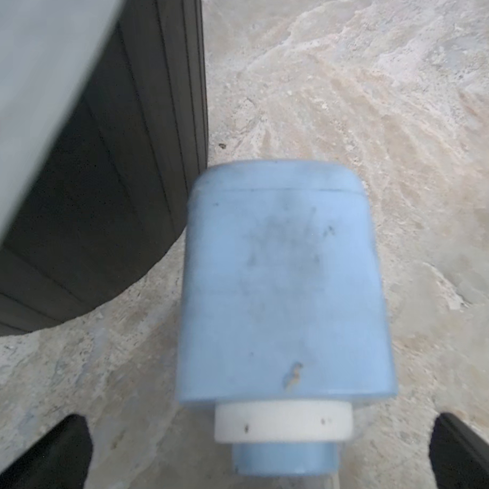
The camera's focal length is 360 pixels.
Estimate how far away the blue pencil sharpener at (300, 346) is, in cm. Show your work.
True size ≈ 5.1 cm
Edge pixels: (178, 338), (392, 353)
Size in pixels = √((392 − 178)² + (353 − 338)²) = 215 px
Depth = focal length × true size ÷ size in pixels = 360 × 5.1 ÷ 215 = 8.5 cm
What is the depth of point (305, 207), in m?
0.097
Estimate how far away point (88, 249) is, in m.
0.127
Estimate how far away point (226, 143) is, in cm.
21.3
